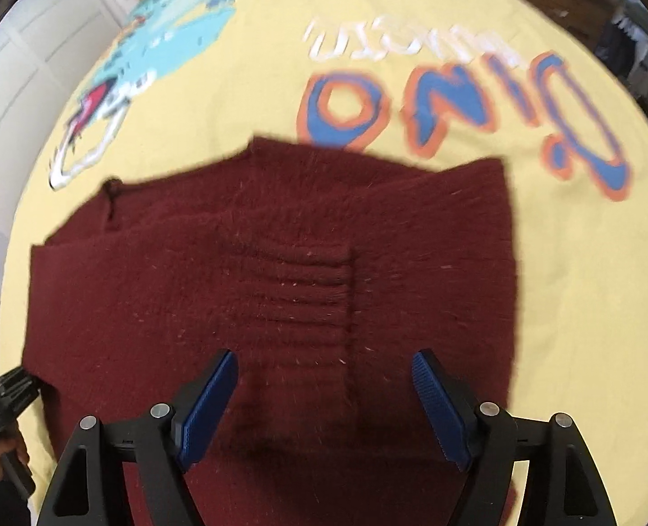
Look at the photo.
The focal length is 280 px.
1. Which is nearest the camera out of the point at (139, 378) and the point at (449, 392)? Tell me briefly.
The point at (449, 392).
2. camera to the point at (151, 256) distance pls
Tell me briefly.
Looks like 18.7cm.
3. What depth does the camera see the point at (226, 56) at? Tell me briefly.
Around 27.6cm.
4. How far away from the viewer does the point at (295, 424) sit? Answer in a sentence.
Its depth is about 13.6cm.
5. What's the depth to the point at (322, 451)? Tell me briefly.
Estimated at 13.0cm.
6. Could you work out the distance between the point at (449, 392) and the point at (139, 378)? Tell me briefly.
Around 20.4cm.
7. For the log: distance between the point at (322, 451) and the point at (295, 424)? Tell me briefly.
Roughly 2.2cm in a straight line.
